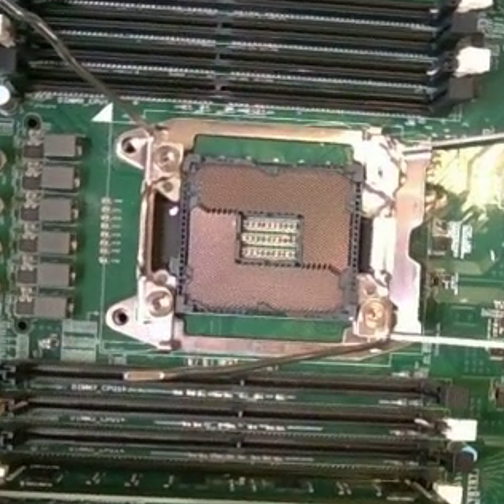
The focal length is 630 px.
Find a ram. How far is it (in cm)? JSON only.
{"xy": [214, 485], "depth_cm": 19.8}
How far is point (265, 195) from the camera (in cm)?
20.6
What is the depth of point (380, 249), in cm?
20.2
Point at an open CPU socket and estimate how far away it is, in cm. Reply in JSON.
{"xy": [268, 236], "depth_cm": 20.7}
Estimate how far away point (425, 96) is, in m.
0.205
